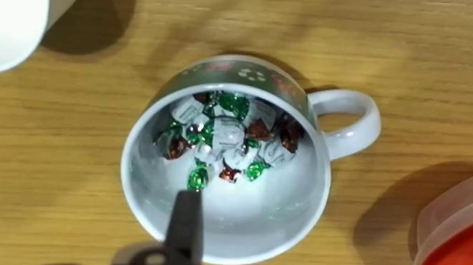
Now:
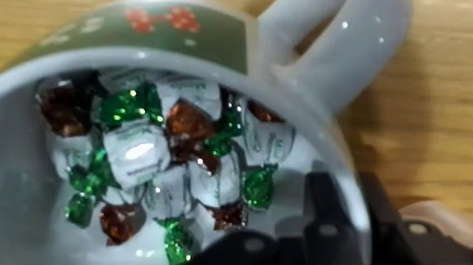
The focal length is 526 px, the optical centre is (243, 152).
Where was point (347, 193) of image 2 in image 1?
moved
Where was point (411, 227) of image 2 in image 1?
on the gripper
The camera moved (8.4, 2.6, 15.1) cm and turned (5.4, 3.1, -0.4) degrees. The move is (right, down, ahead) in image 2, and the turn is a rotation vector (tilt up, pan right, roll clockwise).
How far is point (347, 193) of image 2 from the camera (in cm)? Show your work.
In image 1: it moved, so can't triangulate
Depth by eye ≈ 13.4 cm
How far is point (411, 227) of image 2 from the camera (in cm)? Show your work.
In image 1: it moves with the camera, so can't triangulate
Depth by eye ≈ 12.9 cm
